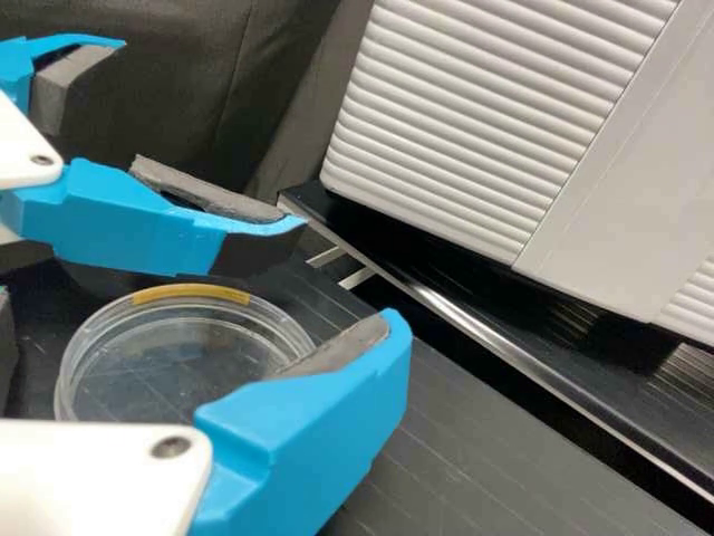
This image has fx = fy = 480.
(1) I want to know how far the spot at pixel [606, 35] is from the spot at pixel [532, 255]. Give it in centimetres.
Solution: ~13.2 centimetres
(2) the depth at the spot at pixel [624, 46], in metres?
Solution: ~0.249 metres
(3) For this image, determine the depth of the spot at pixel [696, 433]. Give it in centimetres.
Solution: ~34.1 centimetres
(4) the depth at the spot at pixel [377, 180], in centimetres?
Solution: ~31.1 centimetres
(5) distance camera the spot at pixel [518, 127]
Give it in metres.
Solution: ~0.277 metres
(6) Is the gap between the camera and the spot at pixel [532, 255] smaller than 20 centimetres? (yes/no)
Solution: No
